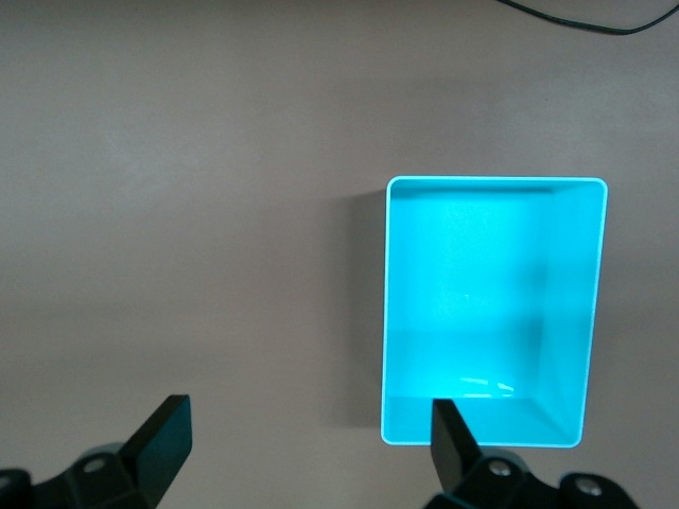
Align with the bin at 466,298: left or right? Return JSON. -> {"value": "right"}
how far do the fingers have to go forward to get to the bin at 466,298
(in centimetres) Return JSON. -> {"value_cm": 39.5}
